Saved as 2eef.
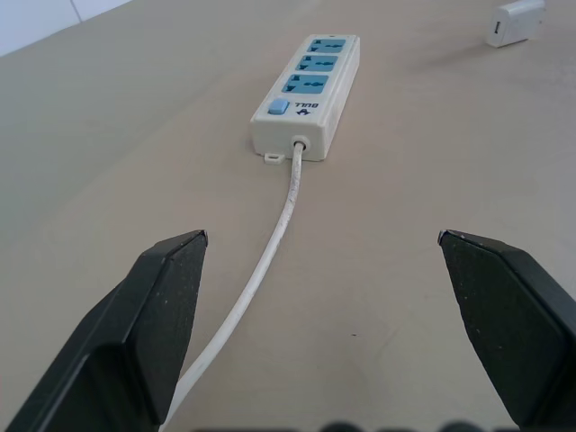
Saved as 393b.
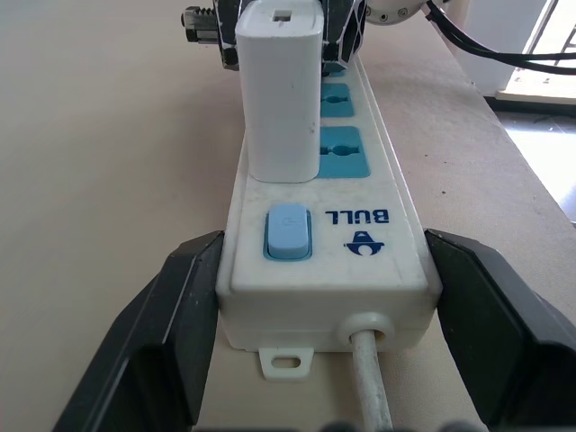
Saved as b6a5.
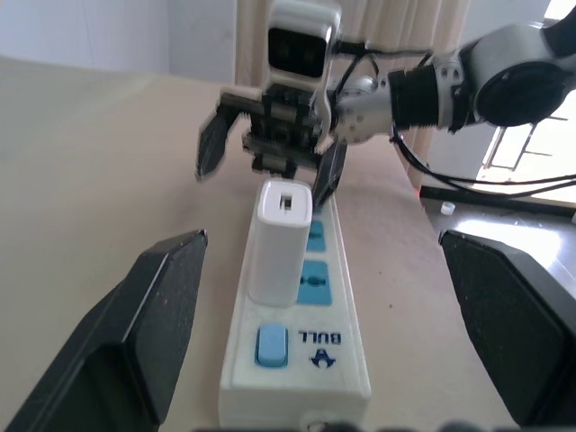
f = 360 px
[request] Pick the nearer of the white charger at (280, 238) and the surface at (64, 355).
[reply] Pretty sure it's the surface at (64, 355).
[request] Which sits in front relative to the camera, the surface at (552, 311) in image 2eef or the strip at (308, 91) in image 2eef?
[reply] It looks like the surface at (552, 311) in image 2eef is nearer.
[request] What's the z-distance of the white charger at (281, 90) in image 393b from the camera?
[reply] The depth is 9.2 centimeters.
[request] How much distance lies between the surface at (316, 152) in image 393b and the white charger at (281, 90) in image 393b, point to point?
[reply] Just about 2.3 centimeters.
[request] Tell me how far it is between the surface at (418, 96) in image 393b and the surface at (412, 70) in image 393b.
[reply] Just about 4.4 centimeters.
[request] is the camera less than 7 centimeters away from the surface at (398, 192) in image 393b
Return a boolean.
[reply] false
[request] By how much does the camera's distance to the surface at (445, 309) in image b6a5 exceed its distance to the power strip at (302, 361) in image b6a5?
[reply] The surface at (445, 309) in image b6a5 sits 7.2 centimeters further back.
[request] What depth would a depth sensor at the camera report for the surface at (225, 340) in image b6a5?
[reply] Looks like 18.3 centimeters.
